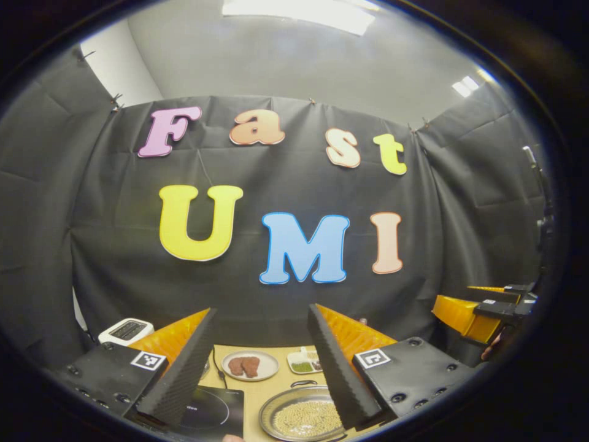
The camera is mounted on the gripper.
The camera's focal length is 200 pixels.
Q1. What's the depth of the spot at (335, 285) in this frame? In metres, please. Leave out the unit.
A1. 0.793

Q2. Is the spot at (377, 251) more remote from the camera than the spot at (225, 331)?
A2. Yes.

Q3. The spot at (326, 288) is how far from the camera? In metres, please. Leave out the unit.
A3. 0.784

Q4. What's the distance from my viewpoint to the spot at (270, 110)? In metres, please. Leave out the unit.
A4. 0.859

